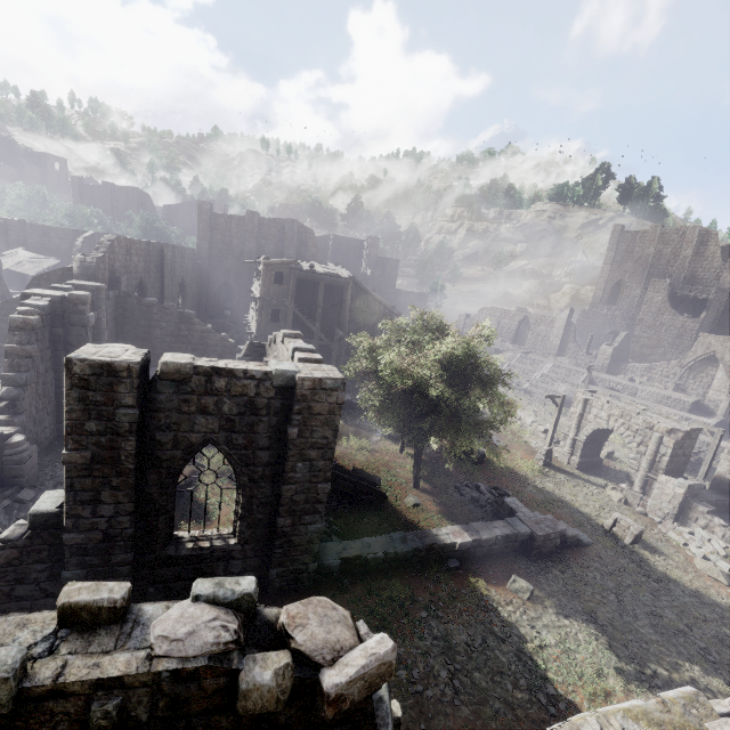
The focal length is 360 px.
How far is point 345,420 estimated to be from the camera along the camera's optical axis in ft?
80.1

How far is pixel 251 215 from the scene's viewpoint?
39.5m

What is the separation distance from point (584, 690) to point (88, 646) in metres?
12.0

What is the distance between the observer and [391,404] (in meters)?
15.8

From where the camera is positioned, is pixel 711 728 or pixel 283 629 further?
pixel 711 728

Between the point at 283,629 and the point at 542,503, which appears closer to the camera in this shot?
the point at 283,629

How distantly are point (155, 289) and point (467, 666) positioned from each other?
3198cm

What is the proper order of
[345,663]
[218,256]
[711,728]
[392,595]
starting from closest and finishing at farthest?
[345,663], [711,728], [392,595], [218,256]

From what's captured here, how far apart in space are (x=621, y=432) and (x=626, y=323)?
39118 mm

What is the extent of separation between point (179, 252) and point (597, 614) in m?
38.1

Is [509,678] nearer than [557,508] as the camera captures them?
Yes

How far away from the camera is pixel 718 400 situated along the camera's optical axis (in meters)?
32.9

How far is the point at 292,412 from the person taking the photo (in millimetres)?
9242

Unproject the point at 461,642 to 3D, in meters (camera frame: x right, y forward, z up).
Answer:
(2.69, 10.17, -7.74)

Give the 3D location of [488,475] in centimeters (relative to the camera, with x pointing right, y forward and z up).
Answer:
(712, 2100, -633)

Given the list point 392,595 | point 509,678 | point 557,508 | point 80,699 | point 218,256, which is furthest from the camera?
point 218,256

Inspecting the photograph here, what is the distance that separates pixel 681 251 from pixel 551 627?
192 feet

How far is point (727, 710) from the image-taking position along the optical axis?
7090 mm

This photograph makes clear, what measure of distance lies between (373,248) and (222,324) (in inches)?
819

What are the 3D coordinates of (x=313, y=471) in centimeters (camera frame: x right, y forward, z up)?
(-140, 988, -289)

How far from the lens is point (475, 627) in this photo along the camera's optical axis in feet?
35.2

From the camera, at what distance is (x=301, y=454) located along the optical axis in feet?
31.6

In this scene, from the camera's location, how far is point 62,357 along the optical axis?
15.7 m
